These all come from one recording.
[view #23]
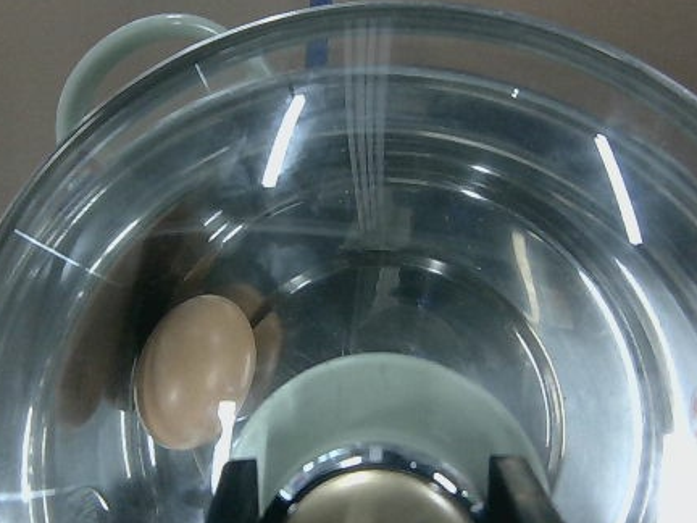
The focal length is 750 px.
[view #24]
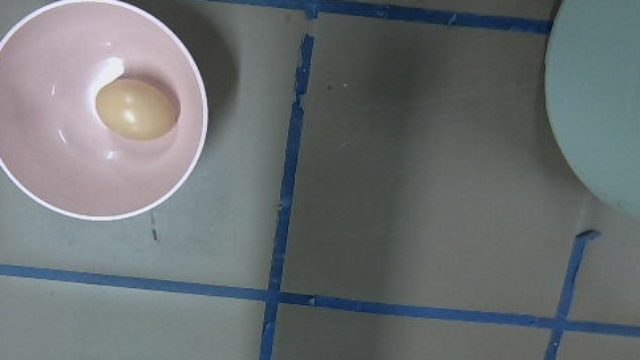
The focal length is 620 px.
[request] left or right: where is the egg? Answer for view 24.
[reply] Left.
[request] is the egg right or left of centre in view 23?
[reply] Left.
